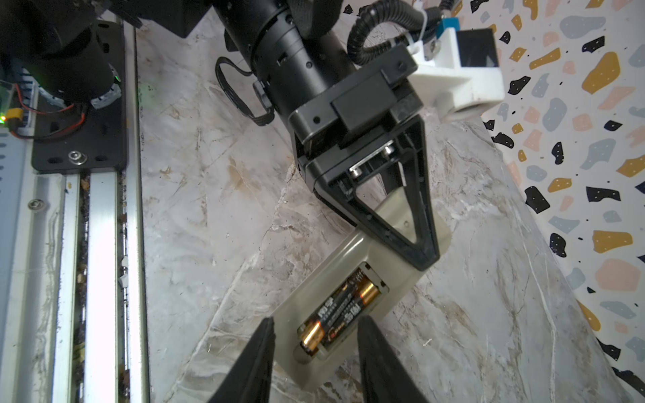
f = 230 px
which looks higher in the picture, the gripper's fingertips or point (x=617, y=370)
the gripper's fingertips

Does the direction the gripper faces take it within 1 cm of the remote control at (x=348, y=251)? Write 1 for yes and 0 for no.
0

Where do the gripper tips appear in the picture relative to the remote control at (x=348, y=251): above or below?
below

